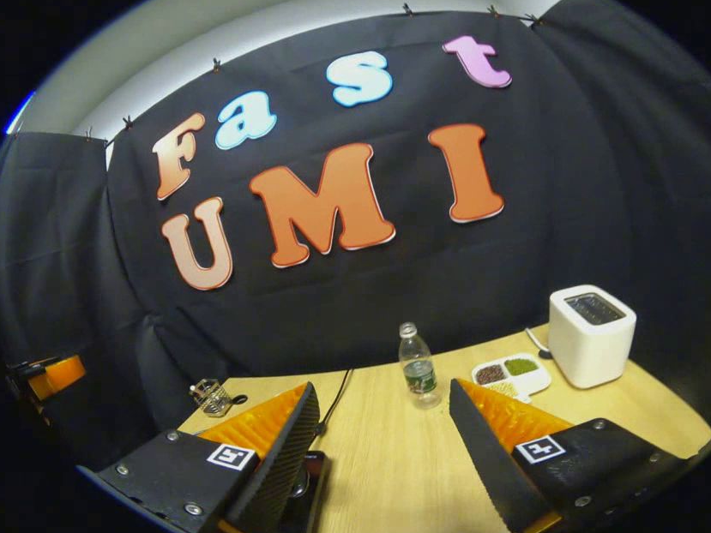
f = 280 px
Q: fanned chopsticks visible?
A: No.
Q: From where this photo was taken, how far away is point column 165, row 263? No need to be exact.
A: 784 millimeters.
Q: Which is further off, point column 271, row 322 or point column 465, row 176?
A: Point column 271, row 322.
